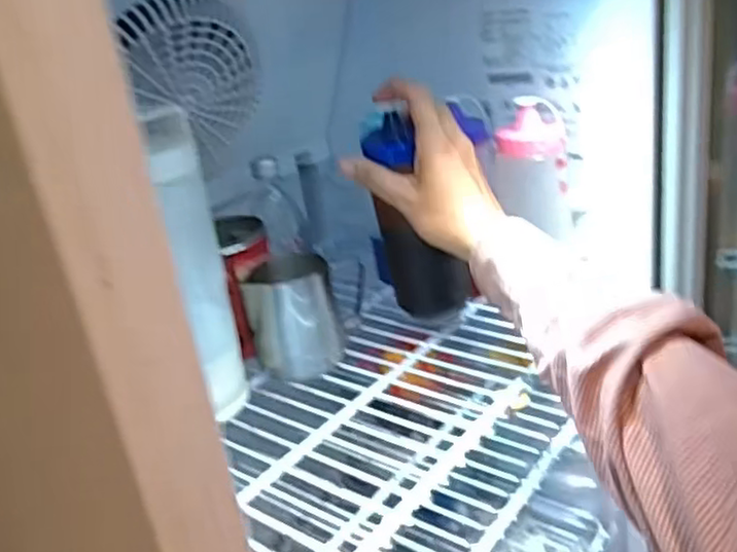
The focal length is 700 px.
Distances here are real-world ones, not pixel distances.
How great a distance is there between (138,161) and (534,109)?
0.45m

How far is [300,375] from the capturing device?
24.44 inches

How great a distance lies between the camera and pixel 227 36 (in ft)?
1.97

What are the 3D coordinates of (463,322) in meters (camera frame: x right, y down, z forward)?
(0.092, 0.044, 0.665)

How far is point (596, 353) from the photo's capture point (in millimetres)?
375

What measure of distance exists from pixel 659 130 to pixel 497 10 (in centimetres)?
18.6

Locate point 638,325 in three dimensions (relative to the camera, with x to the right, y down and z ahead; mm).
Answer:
(151, 28, 377)

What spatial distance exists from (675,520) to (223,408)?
360 mm

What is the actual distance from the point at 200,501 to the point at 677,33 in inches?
18.94

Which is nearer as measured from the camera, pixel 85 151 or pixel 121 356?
pixel 85 151

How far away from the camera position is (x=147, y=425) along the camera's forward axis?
0.801 feet

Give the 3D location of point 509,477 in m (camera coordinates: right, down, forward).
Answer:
(0.124, 0.177, 0.615)

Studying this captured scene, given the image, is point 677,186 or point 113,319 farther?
point 677,186

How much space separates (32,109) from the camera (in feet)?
0.65

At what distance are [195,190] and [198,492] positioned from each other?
1.000 feet

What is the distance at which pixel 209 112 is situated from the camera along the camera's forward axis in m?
0.63

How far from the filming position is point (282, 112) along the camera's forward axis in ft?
2.52

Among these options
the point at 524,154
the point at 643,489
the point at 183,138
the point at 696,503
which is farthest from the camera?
the point at 524,154

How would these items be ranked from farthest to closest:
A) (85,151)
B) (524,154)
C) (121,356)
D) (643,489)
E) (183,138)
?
(524,154) → (183,138) → (643,489) → (121,356) → (85,151)

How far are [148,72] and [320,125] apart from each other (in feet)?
0.91

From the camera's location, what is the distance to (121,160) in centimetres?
22.0

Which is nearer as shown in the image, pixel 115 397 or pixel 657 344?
pixel 115 397

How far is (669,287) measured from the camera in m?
0.62
